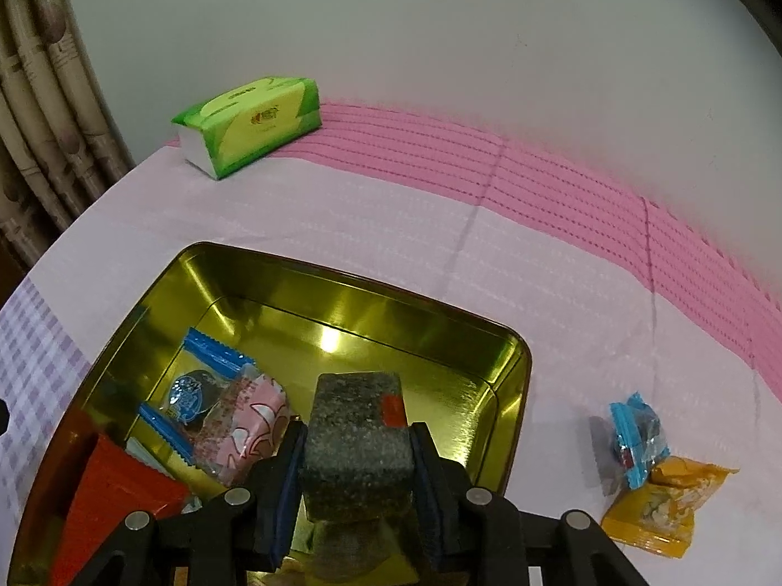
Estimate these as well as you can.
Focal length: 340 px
> From the camera, how far is the grey speckled block? Roughly is fine.
9 centimeters
> Give me the depth of the gold tin tray. Roughly is fine.
18 centimeters
> The grey speckled block — how wide is it in reality? Roughly is fine.
3 centimeters
> how far is it the grey speckled block @ (x=356, y=471) to the gold tin tray @ (x=307, y=321)
Roughly is fine.
11 centimeters
